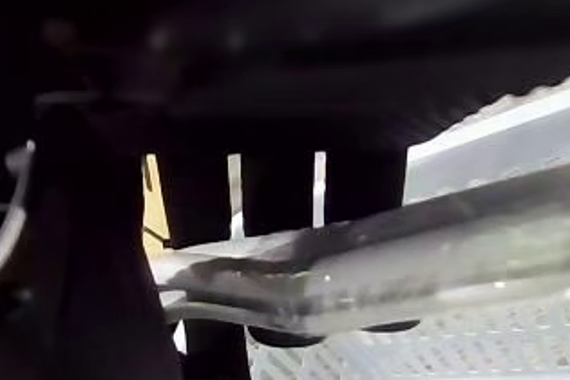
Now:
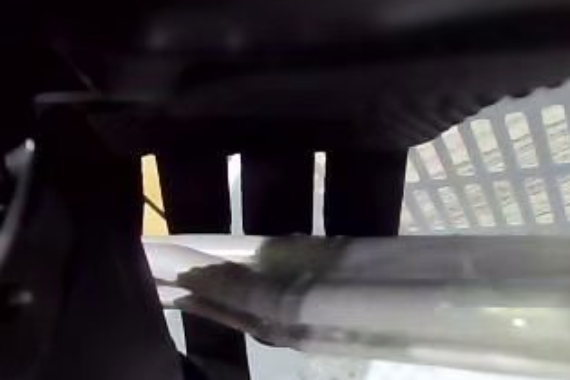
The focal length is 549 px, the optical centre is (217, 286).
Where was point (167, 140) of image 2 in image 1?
on the gripper
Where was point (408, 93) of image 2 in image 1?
on the gripper
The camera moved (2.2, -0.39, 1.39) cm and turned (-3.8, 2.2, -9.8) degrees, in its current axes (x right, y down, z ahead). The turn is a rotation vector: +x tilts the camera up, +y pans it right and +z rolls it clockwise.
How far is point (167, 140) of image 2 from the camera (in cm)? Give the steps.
Match in image 1: it moves with the camera, so can't triangulate
Depth by eye ≈ 7.1 cm
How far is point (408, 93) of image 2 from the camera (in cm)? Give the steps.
Match in image 1: it moves with the camera, so can't triangulate
Depth by eye ≈ 5.6 cm
